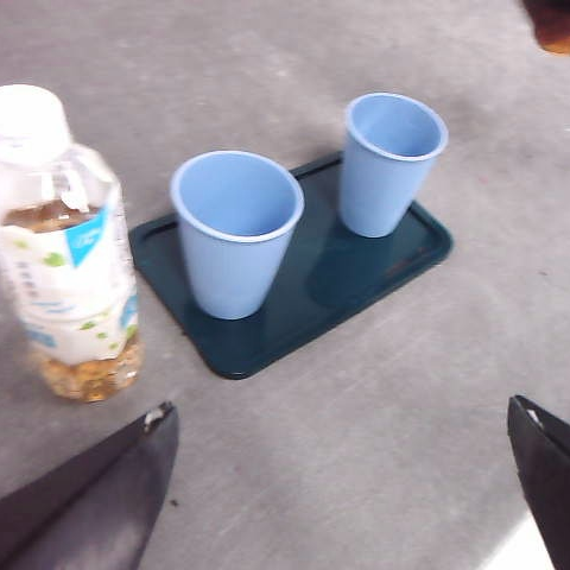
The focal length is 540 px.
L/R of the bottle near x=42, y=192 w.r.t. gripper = Left.
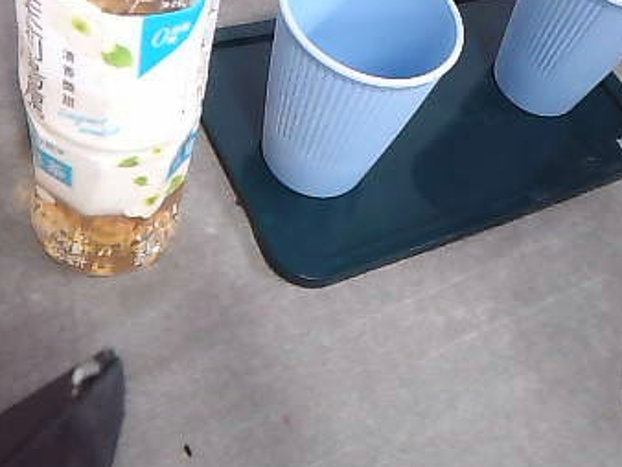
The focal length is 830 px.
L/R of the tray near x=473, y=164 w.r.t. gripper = Right.
